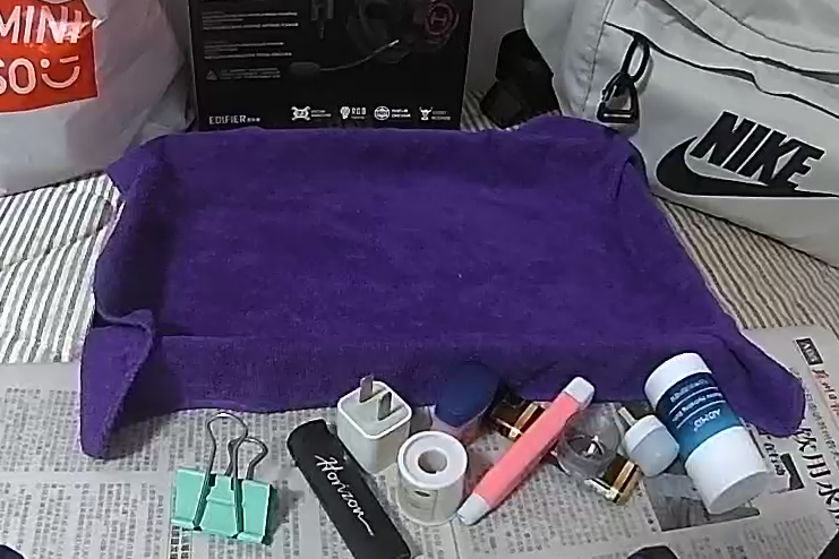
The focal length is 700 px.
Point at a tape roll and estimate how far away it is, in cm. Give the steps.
Position in the image: (430, 472)
Edge pixels: (422, 523), (436, 431)
Span in pixels = √((436 - 422)² + (523 - 431)²) = 93 px
Actual span ≈ 4.0 cm
Depth = focal length · actual span / span in pixels = 700 · 4.0 / 93 = 30.1 cm
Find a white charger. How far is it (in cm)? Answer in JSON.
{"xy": [371, 426], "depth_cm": 29.8}
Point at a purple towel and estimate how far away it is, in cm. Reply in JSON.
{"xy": [396, 257], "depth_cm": 41.5}
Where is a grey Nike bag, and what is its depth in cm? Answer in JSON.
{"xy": [758, 97], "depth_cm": 39.1}
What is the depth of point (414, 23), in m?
0.47
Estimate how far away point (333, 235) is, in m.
0.43
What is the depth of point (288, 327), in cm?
37.2
